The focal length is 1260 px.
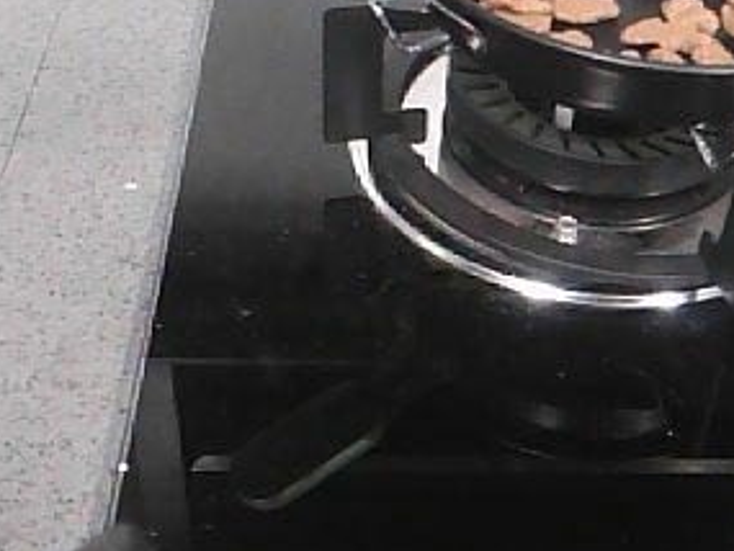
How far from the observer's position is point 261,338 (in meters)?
0.392

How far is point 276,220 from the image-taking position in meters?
0.434

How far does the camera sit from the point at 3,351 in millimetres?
389

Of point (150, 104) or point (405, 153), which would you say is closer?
point (405, 153)

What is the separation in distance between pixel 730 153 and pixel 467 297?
0.094 metres

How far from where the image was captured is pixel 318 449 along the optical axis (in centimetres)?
35.8

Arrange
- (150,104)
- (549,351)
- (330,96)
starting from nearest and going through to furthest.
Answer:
(549,351)
(330,96)
(150,104)

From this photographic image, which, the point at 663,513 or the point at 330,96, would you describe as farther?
the point at 330,96

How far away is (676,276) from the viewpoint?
0.396m

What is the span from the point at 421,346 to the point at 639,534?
0.092m

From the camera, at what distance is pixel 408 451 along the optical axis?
0.357m

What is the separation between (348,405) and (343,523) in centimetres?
4.3

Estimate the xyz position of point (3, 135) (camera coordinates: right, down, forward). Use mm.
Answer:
(-129, -50, 472)

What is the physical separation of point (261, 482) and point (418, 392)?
56 millimetres

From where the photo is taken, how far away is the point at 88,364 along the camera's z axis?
15.17 inches

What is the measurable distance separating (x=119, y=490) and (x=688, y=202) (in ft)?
0.666

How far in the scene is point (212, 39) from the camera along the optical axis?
522 mm

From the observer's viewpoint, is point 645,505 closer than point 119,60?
Yes

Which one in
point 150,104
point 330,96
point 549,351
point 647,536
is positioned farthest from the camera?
point 150,104

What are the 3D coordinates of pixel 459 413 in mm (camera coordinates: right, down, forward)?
(27, 40, 368)

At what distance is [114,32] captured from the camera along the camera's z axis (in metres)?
0.526

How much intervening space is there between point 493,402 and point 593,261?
6.1 centimetres

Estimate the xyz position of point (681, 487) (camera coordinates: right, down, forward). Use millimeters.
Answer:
(88, 60, 347)
